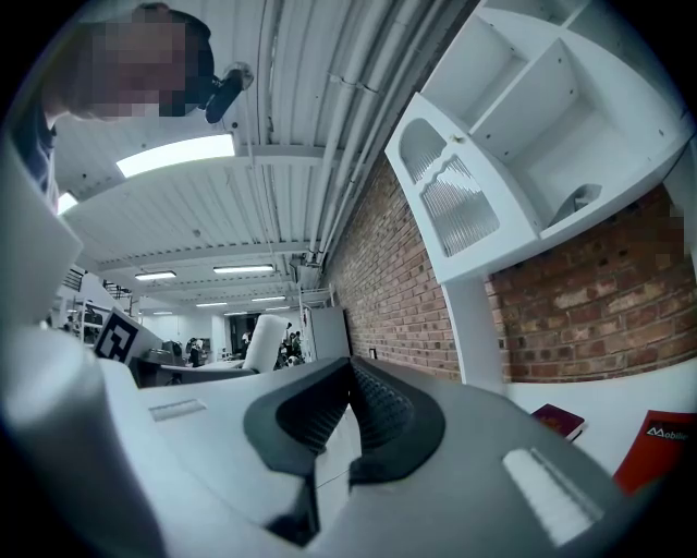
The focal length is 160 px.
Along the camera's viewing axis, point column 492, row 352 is 44 centimeters out.
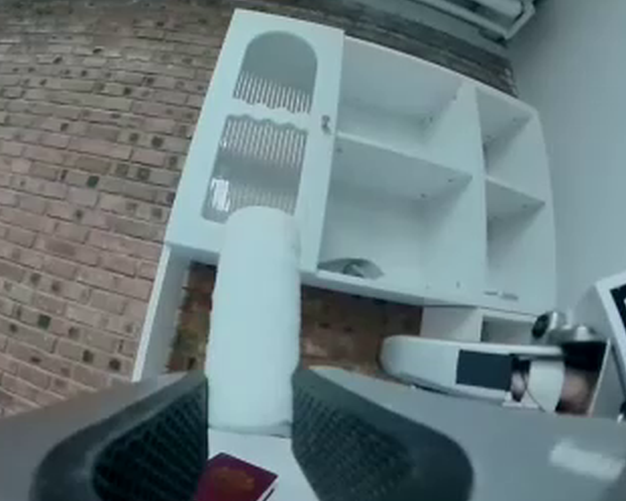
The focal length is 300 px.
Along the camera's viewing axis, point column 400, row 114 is 95 centimeters out.
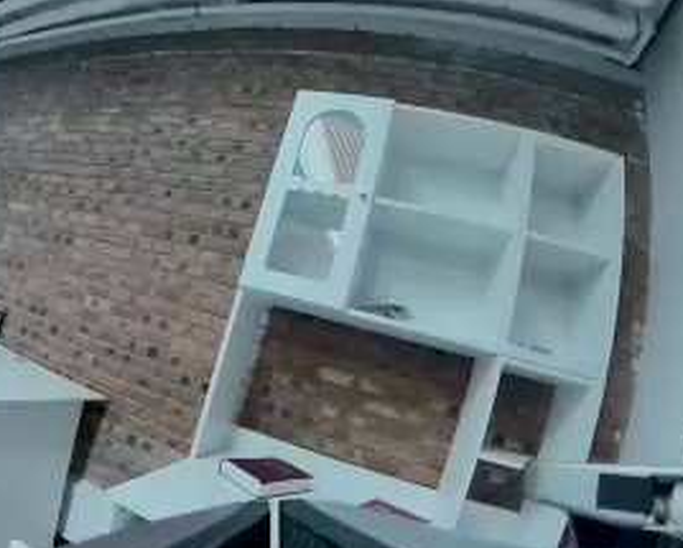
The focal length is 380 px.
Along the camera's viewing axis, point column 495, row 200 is 124 centimeters out.
